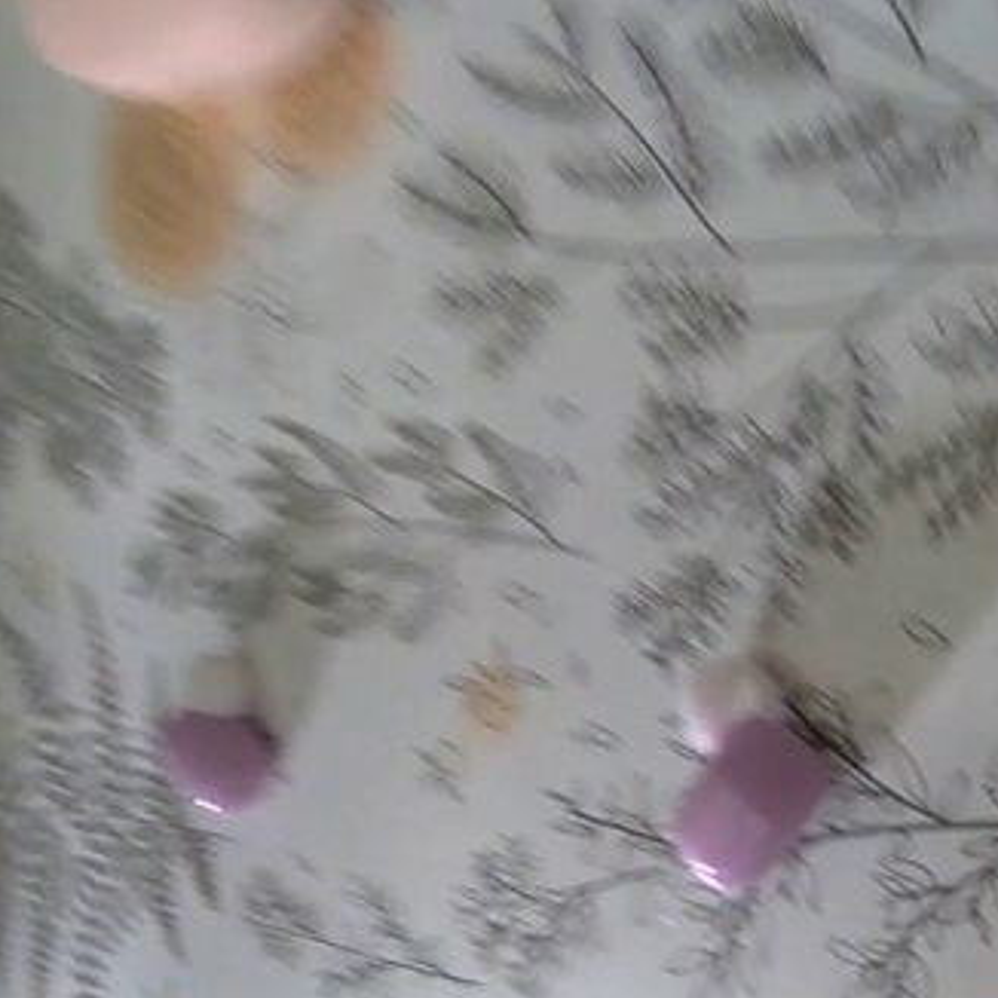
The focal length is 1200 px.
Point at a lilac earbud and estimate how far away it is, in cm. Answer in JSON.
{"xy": [221, 754], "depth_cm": 20.3}
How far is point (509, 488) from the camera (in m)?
0.171
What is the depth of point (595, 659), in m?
0.166
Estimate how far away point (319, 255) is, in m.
0.187
